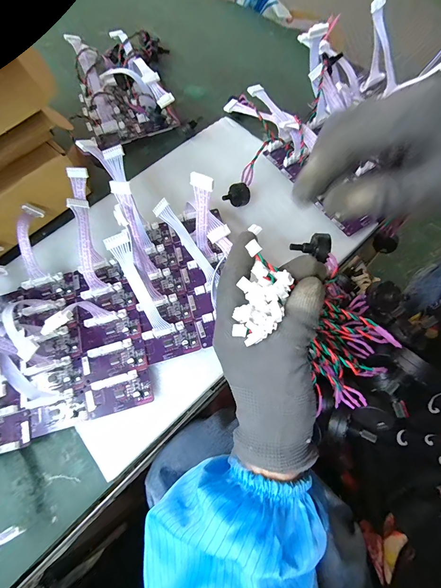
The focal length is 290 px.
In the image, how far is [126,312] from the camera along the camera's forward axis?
313 mm

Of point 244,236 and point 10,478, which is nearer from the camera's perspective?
point 244,236

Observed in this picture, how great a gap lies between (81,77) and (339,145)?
1.501ft

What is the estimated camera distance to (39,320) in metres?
0.324

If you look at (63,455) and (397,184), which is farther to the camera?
(63,455)

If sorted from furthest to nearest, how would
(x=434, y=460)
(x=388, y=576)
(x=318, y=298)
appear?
(x=434, y=460), (x=388, y=576), (x=318, y=298)

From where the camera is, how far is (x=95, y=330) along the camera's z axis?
0.312 metres

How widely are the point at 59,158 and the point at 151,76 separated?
0.160 m

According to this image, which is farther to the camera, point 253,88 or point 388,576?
point 253,88

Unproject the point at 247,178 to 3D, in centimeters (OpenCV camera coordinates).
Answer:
(3.2, -13.8, 35.1)

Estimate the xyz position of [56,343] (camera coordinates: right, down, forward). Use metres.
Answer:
(-0.173, 0.052, 0.308)

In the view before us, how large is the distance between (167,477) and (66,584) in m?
0.184

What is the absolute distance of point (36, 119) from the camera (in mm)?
341

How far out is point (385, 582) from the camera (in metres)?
0.299

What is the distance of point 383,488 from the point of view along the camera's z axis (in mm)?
373

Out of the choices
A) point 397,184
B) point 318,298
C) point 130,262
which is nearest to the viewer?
point 397,184

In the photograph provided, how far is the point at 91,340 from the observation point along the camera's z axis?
30.8 centimetres

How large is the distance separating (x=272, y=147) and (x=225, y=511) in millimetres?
393

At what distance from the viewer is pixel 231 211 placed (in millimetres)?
371

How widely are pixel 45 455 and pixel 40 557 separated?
0.082m

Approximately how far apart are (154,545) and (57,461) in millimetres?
132

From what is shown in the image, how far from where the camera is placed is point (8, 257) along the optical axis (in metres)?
0.358

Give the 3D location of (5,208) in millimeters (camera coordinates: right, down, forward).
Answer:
(-251, -100, 342)
